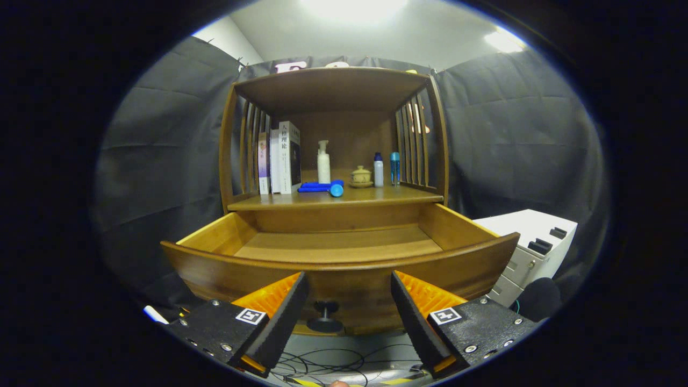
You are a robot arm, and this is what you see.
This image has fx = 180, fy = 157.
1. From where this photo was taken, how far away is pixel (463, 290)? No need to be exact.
approximately 6 in
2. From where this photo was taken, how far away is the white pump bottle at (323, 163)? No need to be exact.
approximately 23 in
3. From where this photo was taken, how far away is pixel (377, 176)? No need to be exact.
approximately 24 in
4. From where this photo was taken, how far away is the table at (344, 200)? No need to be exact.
approximately 15 in
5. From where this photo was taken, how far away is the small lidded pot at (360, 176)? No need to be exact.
approximately 23 in
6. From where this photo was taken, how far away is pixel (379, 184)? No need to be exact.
approximately 24 in
